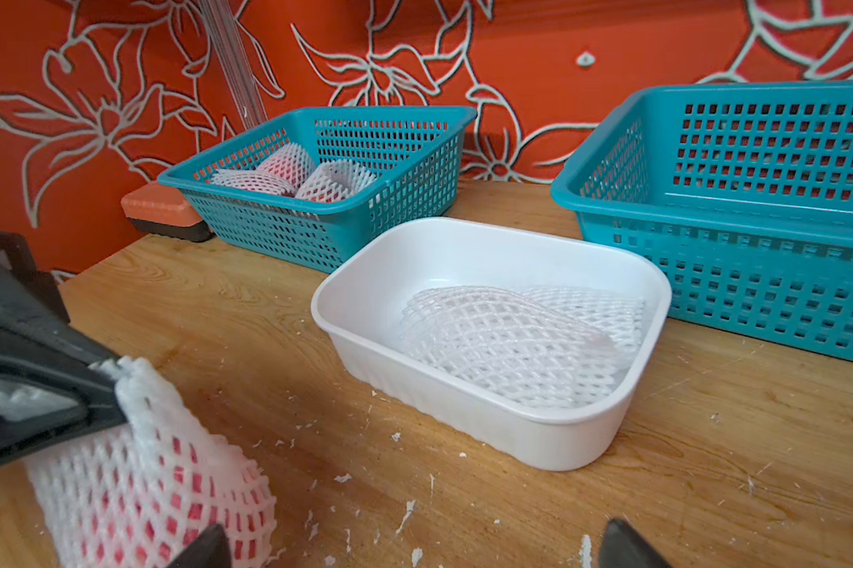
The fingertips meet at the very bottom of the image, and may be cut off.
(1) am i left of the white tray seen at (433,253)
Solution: Yes.
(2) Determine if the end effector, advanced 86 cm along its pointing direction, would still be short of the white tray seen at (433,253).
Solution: No.
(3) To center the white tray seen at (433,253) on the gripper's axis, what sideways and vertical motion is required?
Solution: 1.2 cm to the right, then 8.0 cm down.
